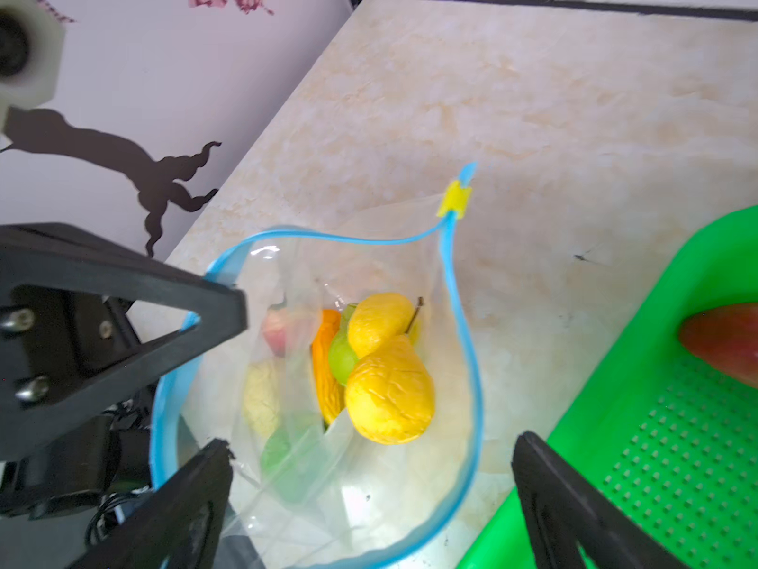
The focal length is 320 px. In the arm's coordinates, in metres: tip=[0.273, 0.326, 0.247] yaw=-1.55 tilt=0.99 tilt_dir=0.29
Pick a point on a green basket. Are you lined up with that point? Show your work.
Green basket: at (714, 459)
Where the gripper would land if lowered vertically: (467, 446)
Error right in the image ≈ 0.168 m
Error up in the image ≈ -0.009 m
Image right, in the arm's axes = (cos(yaw), sin(yaw)) = (cos(-1.55), sin(-1.55)) = (0.021, -1.000)
Image up, in the arm's axes = (-sin(yaw), cos(yaw)) = (1.000, 0.021)
Move = error right × image right + error up × image up = 0.168 × (0.021, -1.000) + (-0.009) × (1.000, 0.021) = (-0.005, -0.168) m
Target = tip + move = (0.273, 0.326) + (-0.005, -0.168) = (0.268, 0.158) m
Distance to move = √((-0.005)² + (-0.168)²) = 0.168 m
Lined up (within 0.02 m)? 0.168 ≥ 0.02, so no
